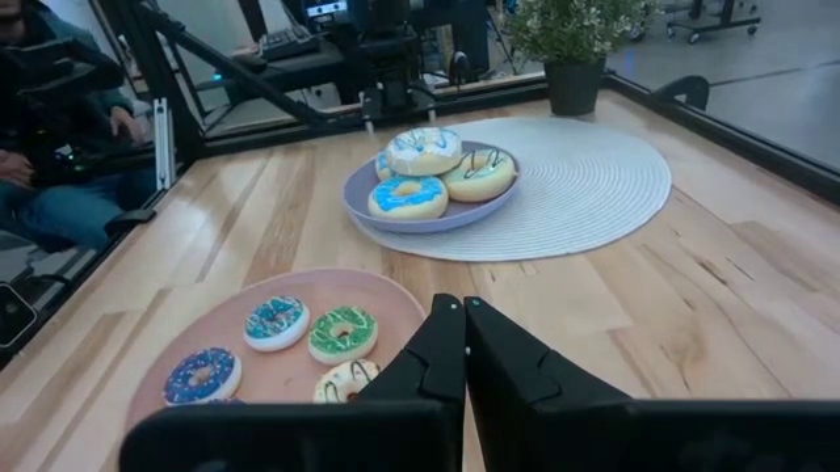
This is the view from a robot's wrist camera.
**Question:** If we cropped this photo down to only its right half, would the part of the white placemat at 593,190 still be in it?
**Answer:** yes

**Question:** Would lifting the white placemat at 593,190 straight up in the picture leave it on the right side of the image?
**Answer:** yes

